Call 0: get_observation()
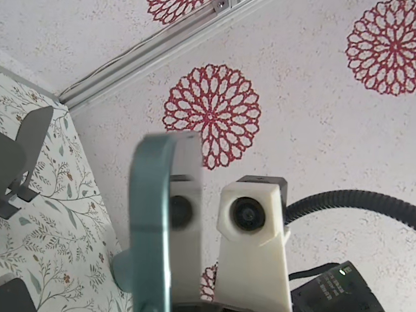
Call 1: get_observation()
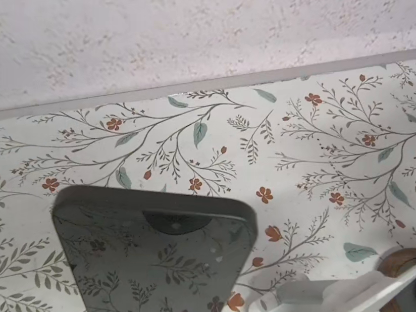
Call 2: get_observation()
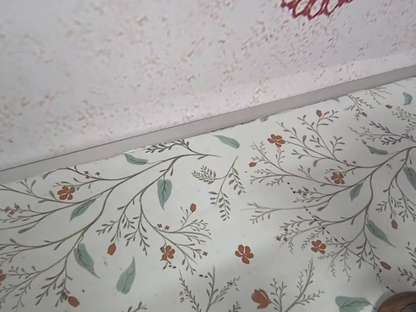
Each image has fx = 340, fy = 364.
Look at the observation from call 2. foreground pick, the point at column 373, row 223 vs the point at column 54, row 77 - the point at column 54, row 77
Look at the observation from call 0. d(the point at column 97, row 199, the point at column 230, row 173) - 286 millimetres
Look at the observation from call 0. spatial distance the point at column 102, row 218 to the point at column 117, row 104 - 260 millimetres
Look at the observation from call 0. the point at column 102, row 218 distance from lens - 646 millimetres
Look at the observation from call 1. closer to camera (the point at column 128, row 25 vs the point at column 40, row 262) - the point at column 40, row 262
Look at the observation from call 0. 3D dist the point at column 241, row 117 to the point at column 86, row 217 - 372 millimetres
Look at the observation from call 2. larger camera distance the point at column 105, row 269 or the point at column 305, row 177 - the point at column 305, row 177
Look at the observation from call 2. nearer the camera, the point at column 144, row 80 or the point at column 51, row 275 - the point at column 51, row 275
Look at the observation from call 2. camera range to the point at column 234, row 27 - 373 millimetres
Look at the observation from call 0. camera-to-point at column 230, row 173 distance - 738 millimetres
